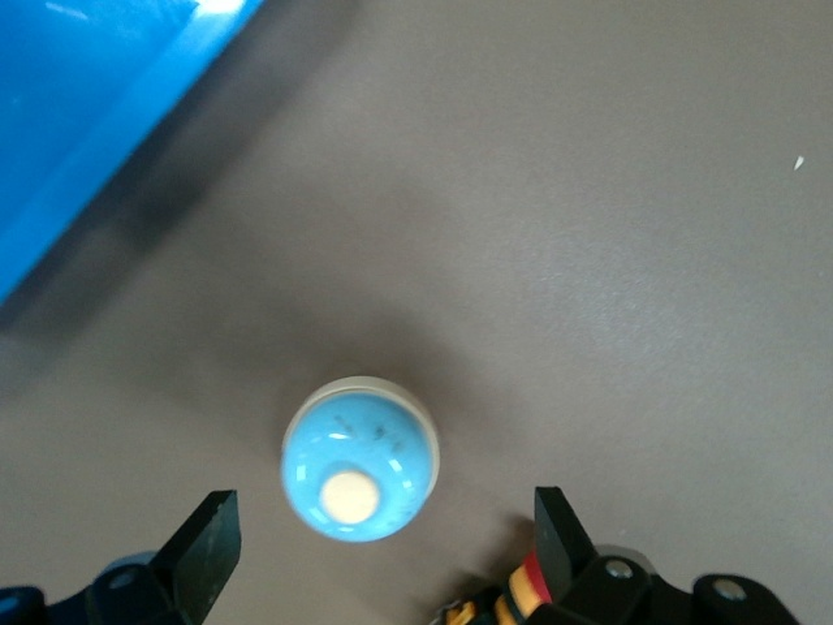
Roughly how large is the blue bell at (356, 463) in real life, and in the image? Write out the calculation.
Actual size ≈ 6.3 cm
Endpoints: (315, 528), (404, 389)
Size in pixels = sqrt((404 - 315)^2 + (528 - 389)^2) = 165 px
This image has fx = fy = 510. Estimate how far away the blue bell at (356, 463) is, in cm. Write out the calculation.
Distance = focal length * actual size / size in pixels = 510 * 6.3 / 165 = 19.5 cm
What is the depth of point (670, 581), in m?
0.227
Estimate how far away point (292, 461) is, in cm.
18.9
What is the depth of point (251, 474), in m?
0.222
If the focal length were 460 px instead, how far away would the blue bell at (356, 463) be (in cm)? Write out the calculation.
Distance = focal length * actual size / size in pixels = 460 * 6.3 / 165 = 17.6 cm
